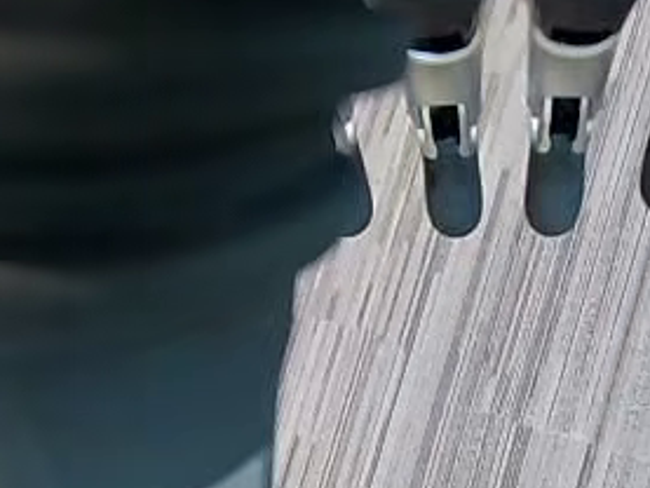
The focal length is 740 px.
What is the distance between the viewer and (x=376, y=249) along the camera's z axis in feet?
4.102

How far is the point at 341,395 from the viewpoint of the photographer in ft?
3.883

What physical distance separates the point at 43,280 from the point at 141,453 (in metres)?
0.015

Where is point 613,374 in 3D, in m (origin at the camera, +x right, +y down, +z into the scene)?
(0.319, 0.141, 0.774)

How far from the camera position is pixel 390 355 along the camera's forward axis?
3.663ft

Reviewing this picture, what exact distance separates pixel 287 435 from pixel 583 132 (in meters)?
1.177

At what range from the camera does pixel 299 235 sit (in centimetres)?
6.3

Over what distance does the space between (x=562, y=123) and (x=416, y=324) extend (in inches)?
37.40

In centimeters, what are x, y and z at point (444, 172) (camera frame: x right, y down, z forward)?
(2.6, -1.5, 16.3)

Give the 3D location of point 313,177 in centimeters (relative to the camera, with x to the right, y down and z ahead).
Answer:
(-0.1, -0.5, 6.2)

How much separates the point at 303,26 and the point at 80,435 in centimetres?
3.3

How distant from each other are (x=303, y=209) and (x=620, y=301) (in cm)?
81.5

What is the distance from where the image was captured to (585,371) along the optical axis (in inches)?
31.76

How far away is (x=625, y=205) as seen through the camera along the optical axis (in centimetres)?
85.1

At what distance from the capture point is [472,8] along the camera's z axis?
101mm

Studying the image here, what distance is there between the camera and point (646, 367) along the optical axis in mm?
743

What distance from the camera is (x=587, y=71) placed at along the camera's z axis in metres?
0.134
